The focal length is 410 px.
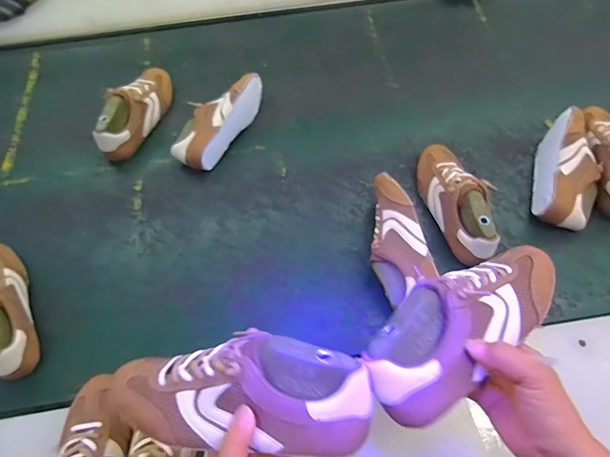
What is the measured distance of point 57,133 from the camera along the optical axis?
0.85 metres

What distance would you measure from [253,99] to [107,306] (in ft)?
1.55

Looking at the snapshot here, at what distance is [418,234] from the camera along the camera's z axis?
625mm

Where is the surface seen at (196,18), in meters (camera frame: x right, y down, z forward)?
(-0.267, -0.521, 1.016)

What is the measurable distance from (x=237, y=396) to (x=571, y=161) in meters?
0.67

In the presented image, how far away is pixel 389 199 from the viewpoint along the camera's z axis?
658 millimetres

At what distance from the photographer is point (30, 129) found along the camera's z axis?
0.86 m

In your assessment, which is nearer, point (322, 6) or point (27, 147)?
point (27, 147)

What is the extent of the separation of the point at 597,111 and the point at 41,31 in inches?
49.00

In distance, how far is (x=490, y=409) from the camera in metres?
0.37

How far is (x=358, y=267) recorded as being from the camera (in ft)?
2.19

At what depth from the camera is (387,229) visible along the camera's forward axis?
637 millimetres

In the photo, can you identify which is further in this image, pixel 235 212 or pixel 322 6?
pixel 322 6

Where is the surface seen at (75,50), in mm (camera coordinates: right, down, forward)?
(-551, -426, 986)

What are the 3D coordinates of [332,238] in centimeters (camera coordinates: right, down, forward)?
(4.8, 1.7, 70.1)

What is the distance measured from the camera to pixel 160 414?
346mm

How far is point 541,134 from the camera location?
80.9cm

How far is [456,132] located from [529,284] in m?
0.51

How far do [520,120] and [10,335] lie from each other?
96.1 cm

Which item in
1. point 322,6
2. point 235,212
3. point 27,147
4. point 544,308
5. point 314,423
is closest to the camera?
point 314,423

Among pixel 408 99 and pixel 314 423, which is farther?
pixel 408 99

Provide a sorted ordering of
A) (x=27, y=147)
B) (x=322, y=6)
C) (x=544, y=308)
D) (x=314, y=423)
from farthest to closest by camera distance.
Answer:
(x=322, y=6) > (x=27, y=147) > (x=544, y=308) > (x=314, y=423)

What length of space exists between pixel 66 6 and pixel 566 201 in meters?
1.19
